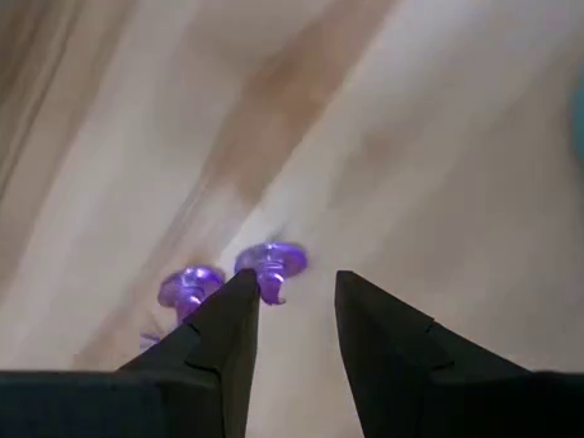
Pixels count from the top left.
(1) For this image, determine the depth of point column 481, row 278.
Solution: 6 in
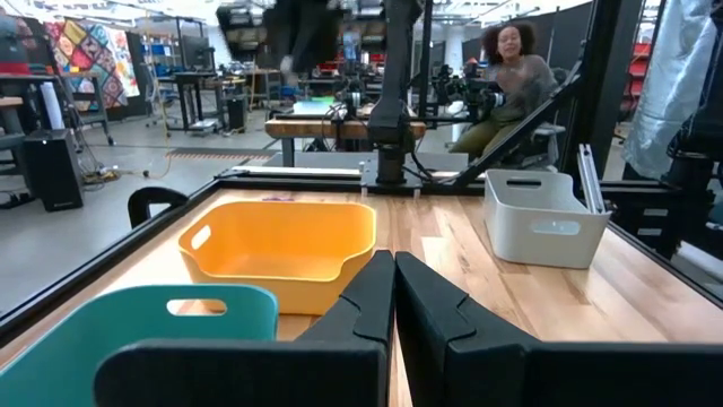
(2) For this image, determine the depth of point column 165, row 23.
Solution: 187 in
